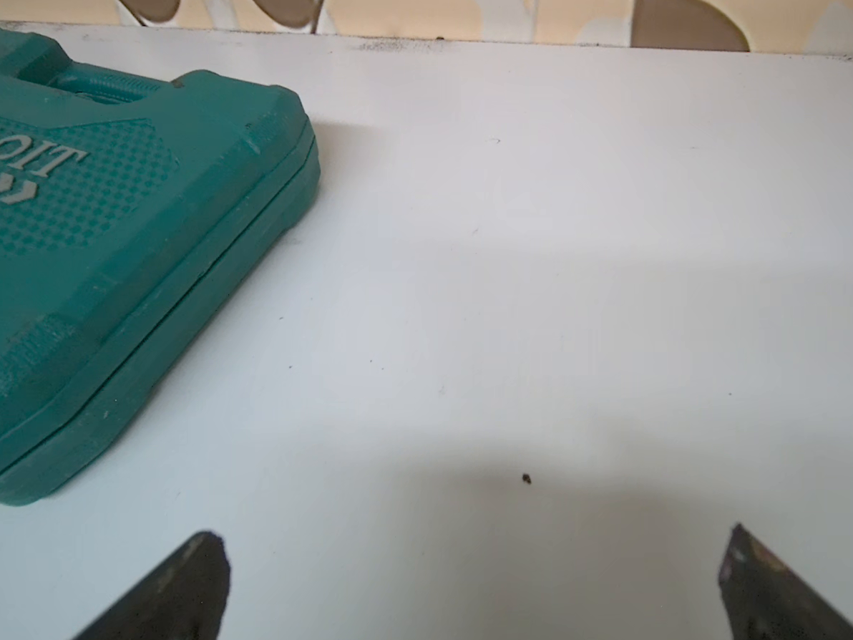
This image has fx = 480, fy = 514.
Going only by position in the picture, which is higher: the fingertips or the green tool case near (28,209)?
The green tool case near (28,209).
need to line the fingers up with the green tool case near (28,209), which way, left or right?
left
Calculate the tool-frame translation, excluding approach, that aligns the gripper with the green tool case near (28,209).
Left: 17.5 cm, up: 3.1 cm.
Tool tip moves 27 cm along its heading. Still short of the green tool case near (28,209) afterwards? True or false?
False.
